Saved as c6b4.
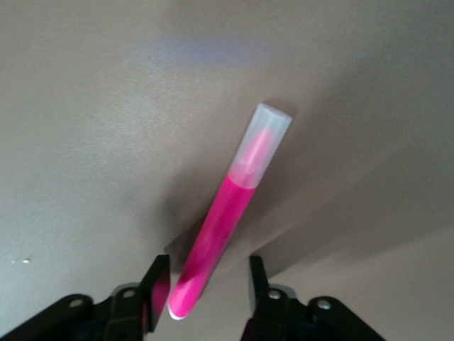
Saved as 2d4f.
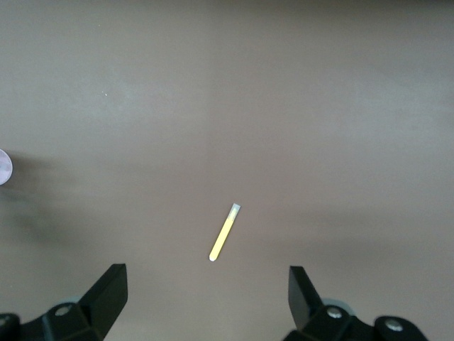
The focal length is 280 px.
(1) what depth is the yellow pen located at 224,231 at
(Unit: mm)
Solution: approximately 581 mm
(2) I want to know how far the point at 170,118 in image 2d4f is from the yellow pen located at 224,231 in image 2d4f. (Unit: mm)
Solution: approximately 262 mm
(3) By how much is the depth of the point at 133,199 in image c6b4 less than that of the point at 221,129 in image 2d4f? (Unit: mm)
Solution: 418 mm
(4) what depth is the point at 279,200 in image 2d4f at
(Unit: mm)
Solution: approximately 578 mm
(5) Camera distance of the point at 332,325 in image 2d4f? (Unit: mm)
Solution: approximately 97 mm
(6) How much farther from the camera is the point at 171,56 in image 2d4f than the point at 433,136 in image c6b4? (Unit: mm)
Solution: 427 mm
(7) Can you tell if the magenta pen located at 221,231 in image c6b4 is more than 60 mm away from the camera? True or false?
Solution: true
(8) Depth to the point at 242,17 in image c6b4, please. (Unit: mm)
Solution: approximately 109 mm
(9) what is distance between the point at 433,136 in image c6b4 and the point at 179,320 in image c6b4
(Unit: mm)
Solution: approximately 176 mm
